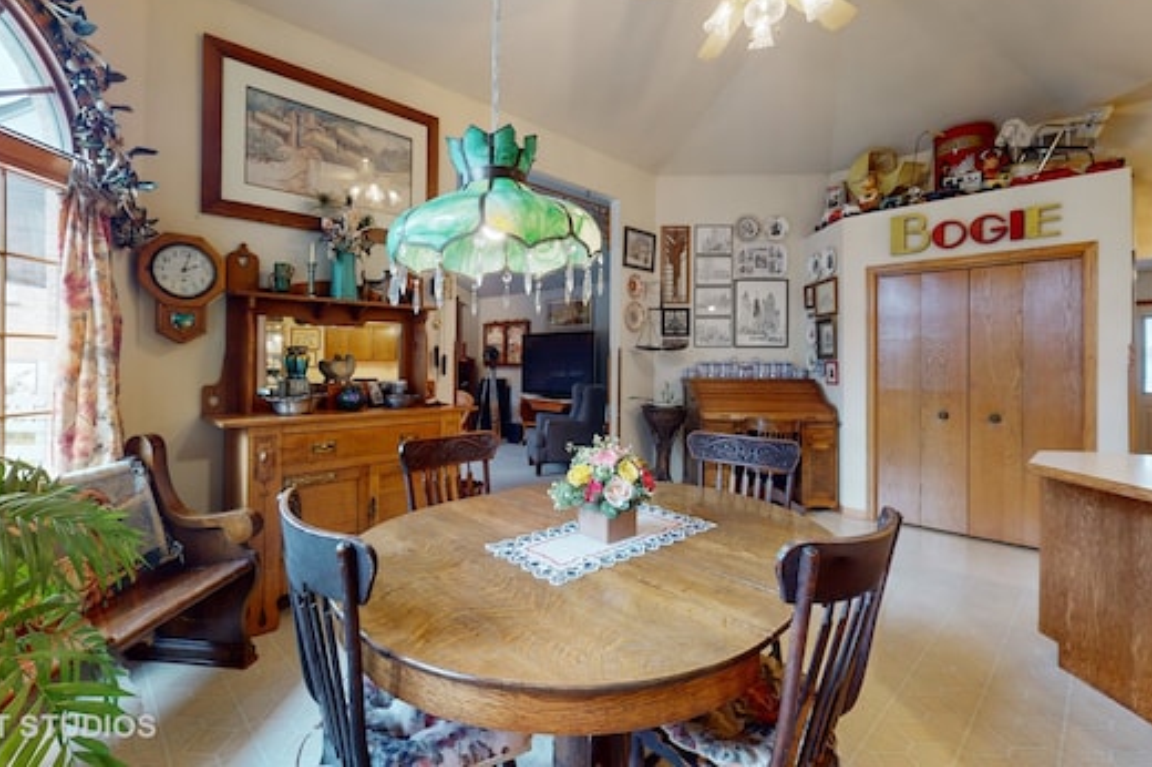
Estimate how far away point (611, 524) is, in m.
1.591
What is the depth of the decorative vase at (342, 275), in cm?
289.3
